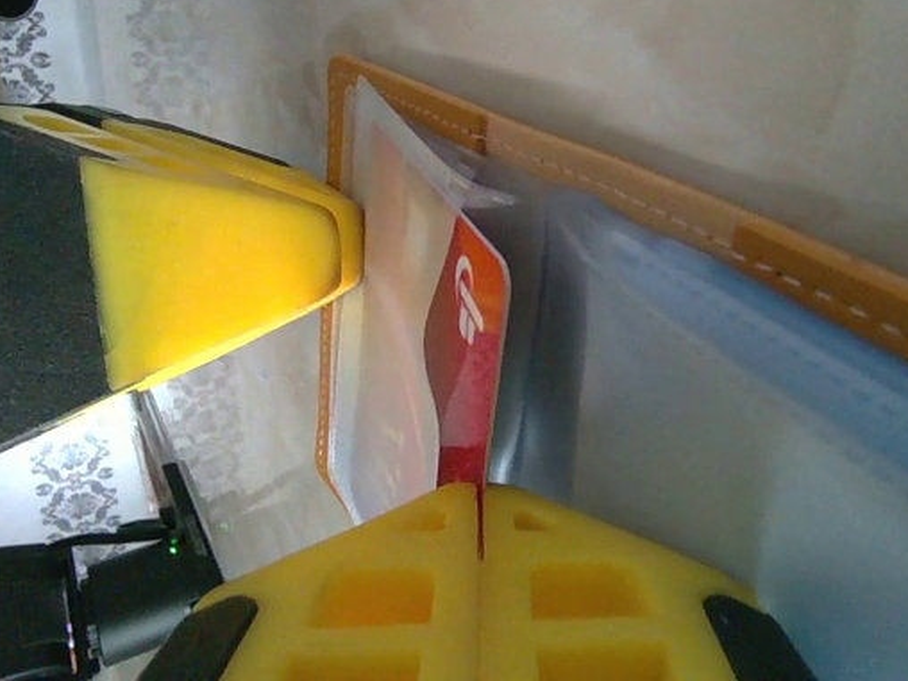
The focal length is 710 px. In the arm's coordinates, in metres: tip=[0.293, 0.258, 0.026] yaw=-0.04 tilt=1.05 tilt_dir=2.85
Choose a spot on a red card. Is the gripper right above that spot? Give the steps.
Red card: pixel (469, 342)
Where the gripper would land: (559, 495)
Gap right in the picture ≈ -0.008 m
Gap up in the picture ≈ 0.023 m
Picture right, in the arm's axes = (cos(yaw), sin(yaw)) = (cos(-0.04), sin(-0.04)) = (0.999, -0.040)
Picture up, in the arm's axes = (-sin(yaw), cos(yaw)) = (0.040, 0.999)
Move = gap right * picture right + gap up * picture up = -0.008 * (0.999, -0.040) + 0.023 * (0.040, 0.999) = (-0.007, 0.023) m
Goal = tip + move = (0.293, 0.258) + (-0.007, 0.023) = (0.286, 0.281) m
Length of the move = sqrt((-0.007)^2 + 0.023^2) = 0.024 m
Lined up (within 0.02 m)? 0.024 >= 0.02, so no
